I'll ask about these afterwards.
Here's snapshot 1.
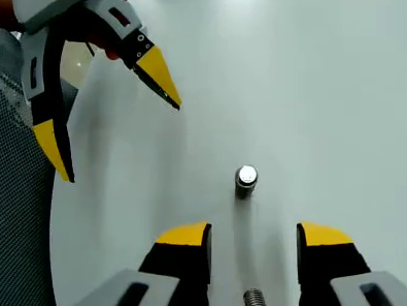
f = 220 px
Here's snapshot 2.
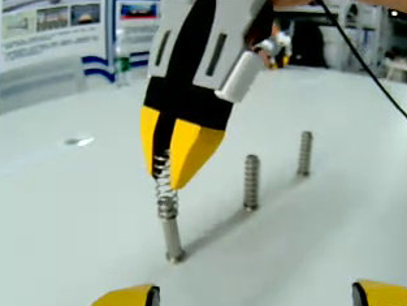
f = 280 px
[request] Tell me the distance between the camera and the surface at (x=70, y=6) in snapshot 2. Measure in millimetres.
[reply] 1706 millimeters
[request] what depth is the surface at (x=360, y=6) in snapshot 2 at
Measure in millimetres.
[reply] 2395 millimeters
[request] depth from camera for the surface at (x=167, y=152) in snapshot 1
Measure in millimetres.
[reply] 215 millimeters
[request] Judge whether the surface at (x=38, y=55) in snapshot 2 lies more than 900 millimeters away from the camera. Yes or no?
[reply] yes
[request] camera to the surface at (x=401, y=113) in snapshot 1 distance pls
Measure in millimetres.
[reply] 191 millimeters
